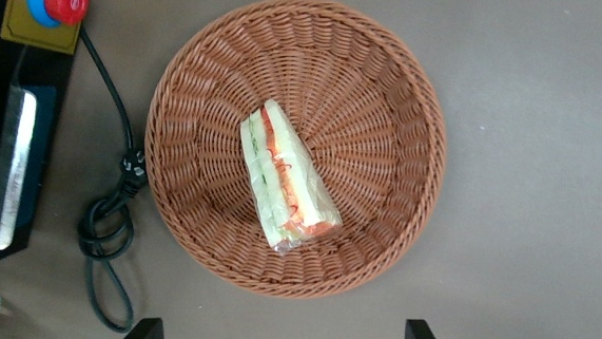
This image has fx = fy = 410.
Query: After turning this image 90 degrees to the right, is the round reddish-brown wicker basket seen at (394,93) in the top or bottom half?
Result: Bottom.
Query: Suppose another picture is butted against this photo's right edge. Is the round reddish-brown wicker basket seen at (394,93) nearer that shared border than the opposite edge?
Result: Yes.
